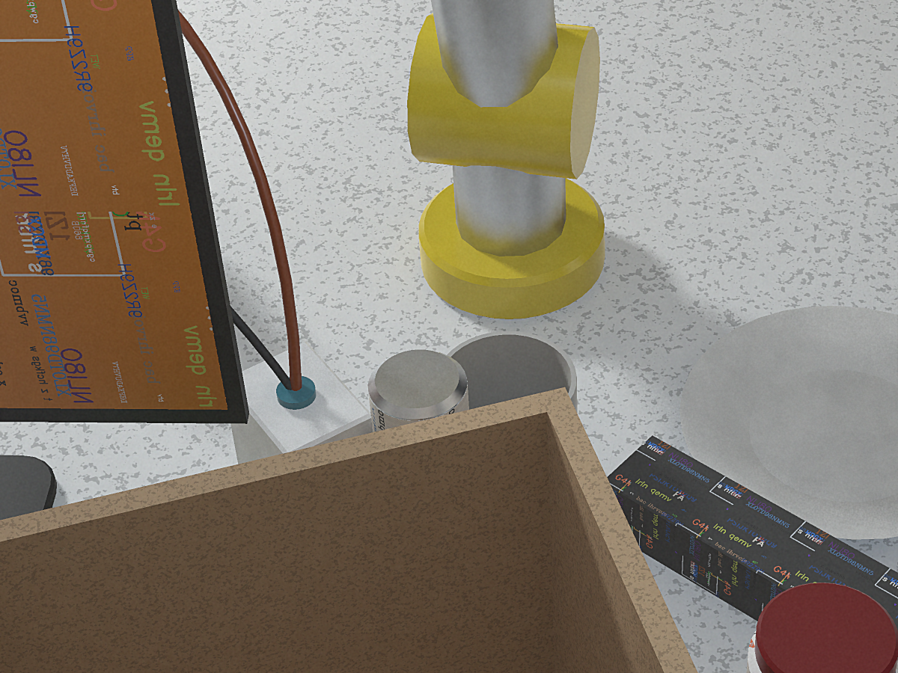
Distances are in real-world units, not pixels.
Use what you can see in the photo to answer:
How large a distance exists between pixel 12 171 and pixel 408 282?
42.0 centimetres

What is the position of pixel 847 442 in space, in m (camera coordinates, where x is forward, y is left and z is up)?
(1.163, -0.238, -0.063)

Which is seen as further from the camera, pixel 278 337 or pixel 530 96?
pixel 278 337

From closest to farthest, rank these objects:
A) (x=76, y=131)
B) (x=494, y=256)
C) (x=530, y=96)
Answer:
1. (x=76, y=131)
2. (x=530, y=96)
3. (x=494, y=256)

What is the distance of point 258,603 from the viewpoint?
0.92m

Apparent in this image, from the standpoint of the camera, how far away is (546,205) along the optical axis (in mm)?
1238

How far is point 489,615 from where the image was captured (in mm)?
977

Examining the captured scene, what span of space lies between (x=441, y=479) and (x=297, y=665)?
0.13 meters

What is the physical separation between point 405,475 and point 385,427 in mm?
140

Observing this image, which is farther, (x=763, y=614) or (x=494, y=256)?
(x=494, y=256)

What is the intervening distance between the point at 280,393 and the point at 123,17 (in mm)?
285

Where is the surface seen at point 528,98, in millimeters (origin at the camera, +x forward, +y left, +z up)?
(1164, -48, 142)

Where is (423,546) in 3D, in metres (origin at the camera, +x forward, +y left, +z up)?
(0.929, 0.012, -0.100)

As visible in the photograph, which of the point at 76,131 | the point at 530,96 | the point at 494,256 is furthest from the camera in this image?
the point at 494,256

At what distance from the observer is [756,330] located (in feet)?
4.00

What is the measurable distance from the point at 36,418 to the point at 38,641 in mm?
168

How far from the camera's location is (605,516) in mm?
843

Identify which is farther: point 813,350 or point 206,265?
point 813,350

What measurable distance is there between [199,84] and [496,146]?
1.225 ft

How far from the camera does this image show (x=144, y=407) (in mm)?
1023

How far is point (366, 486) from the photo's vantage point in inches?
35.09

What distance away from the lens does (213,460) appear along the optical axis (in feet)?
3.89

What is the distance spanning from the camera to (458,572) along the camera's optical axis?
3.113 feet
